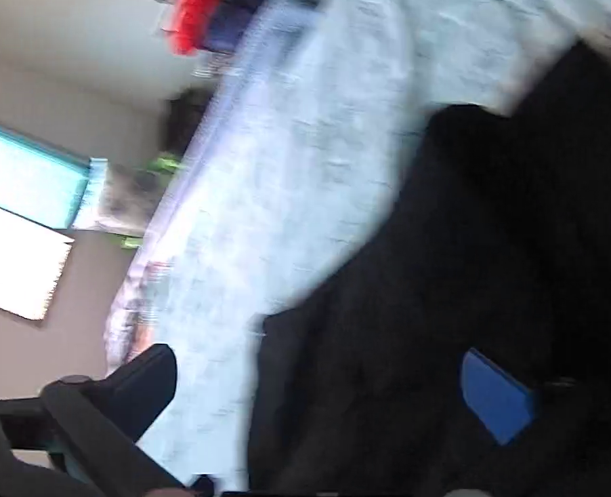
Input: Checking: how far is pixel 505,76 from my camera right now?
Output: It's about 0.8 ft away.
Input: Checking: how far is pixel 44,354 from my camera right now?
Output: It's about 7.5 ft away.
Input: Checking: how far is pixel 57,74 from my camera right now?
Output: It's about 10.0 ft away.
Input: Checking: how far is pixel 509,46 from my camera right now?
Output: It's about 0.8 ft away.
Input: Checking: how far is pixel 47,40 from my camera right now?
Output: It's about 9.2 ft away.
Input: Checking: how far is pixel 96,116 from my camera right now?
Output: It's about 10.2 ft away.
